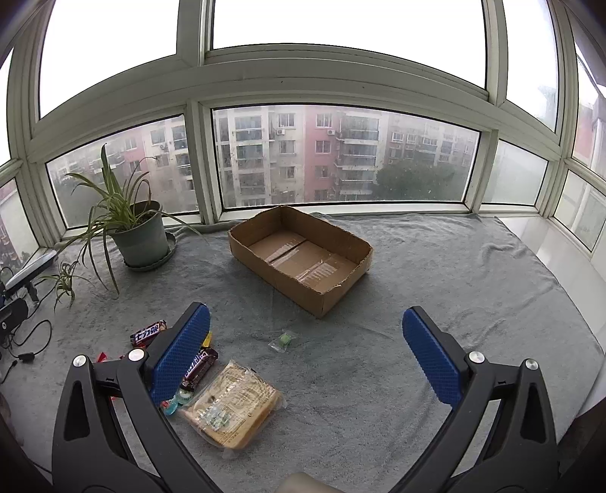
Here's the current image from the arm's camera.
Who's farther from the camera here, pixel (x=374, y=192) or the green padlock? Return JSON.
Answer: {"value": null}
What distance separates pixel (x=178, y=330) from the camera? Report lengths in mm. Roughly is fine. Return JSON.
Answer: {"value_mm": 82}
Where in the image do you see an empty cardboard box, and how far from the camera (in mm)? Return JSON.
Answer: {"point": [300, 258], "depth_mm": 491}
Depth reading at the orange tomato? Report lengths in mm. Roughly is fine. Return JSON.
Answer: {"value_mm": null}
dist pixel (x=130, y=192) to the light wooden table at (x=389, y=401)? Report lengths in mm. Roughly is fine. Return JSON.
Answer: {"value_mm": null}
how far apart pixel (x=175, y=341) and the tan bread pack at (x=233, y=410)
Report lengths in mm. Roughly is fine. Return JSON.
Answer: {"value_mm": 205}
